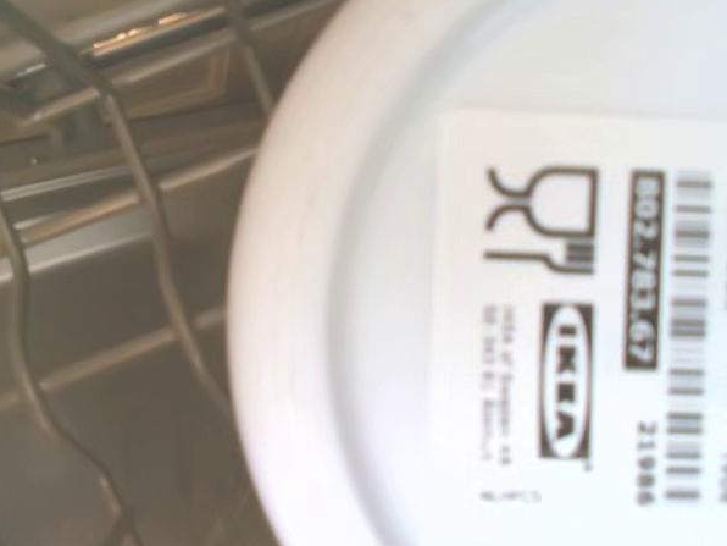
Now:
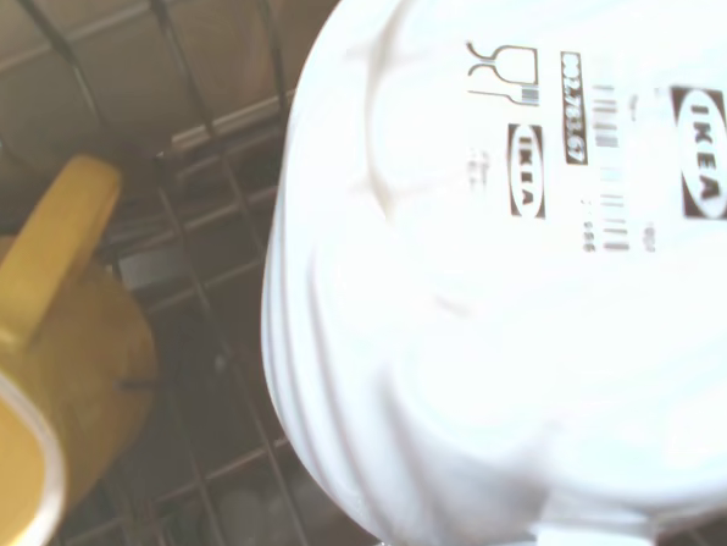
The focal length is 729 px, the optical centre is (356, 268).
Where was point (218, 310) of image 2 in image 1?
[89, 412]
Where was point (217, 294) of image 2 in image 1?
[88, 378]
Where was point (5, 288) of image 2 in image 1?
out of view
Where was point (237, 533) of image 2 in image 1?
out of view
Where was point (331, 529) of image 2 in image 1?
out of view
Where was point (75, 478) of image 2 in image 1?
out of view
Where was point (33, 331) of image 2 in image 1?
out of view
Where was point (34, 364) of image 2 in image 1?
out of view
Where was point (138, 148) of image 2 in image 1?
out of view
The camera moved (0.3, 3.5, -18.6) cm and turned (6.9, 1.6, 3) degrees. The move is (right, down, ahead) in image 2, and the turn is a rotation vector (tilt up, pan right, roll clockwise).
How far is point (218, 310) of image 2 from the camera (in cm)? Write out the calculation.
Match in image 1: (89, 412)
Lens distortion: small
With the camera's turn undone = (89, 412) rotated by (-6.9, -1.6, -3) degrees = (67, 523)
Parallax in y = 523 − 310 = 213 px
Pixels from centre = 523 − 268 = 255 px
Depth = (focal length × move down − pixels from centre × move ahead) ÷ parallax = (729 × 3.5 − 255 × (-18.6)) ÷ 213 = (2551.5 − (-4743)) ÷ 213 = 7294.5 ÷ 213 = 34.2 cm
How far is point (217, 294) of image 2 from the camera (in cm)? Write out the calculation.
Match in image 1: (88, 378)
Lens distortion: small
With the camera's turn undone = (88, 378) rotated by (-6.9, -1.6, -3) degrees = (66, 487)
Parallax in y = 487 − 294 = 193 px
Pixels from centre = 487 − 268 = 219 px
Depth = (focal length × move down − pixels from centre × move ahead) ÷ parallax = (729 × 3.5 − 219 × (-18.6)) ÷ 193 = (2551.5 − (-4073.4)) ÷ 193 = 6624.9 ÷ 193 = 34.3 cm
